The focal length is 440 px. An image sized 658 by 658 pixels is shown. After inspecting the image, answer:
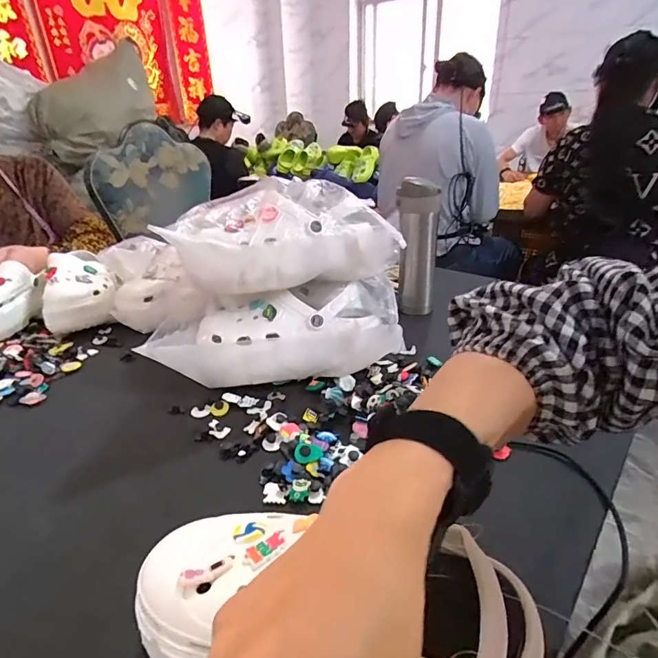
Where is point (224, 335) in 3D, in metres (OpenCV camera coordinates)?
(-0.135, 0.008, 0.567)

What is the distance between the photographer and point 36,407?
1.931 ft

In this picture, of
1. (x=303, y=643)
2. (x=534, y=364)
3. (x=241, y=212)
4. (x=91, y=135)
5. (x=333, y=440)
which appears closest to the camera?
(x=303, y=643)

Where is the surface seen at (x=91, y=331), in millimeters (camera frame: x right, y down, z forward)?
(-409, 4, 761)

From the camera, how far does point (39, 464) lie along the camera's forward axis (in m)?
0.522

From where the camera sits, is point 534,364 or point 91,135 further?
point 91,135

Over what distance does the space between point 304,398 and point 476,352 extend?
0.344 metres

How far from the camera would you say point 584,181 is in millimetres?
1446

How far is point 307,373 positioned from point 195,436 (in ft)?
0.510

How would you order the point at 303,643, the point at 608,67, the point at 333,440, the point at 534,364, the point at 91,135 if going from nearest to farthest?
1. the point at 303,643
2. the point at 534,364
3. the point at 333,440
4. the point at 608,67
5. the point at 91,135

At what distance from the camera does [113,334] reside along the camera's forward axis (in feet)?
2.473

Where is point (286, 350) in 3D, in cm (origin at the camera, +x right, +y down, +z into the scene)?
(-5.4, 2.8, 56.3)

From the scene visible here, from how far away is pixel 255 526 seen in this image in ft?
1.013

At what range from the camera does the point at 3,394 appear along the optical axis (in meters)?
0.592

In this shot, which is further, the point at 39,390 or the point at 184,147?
the point at 184,147

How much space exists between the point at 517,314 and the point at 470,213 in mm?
1405

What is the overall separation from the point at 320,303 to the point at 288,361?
0.381 feet

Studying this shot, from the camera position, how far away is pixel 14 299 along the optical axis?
72.4 centimetres

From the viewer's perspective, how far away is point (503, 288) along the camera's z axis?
0.297 meters

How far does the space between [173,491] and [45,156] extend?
259.7 cm

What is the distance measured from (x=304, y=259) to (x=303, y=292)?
0.320 feet

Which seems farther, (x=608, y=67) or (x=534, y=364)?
(x=608, y=67)

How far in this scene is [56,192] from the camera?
3.305 feet
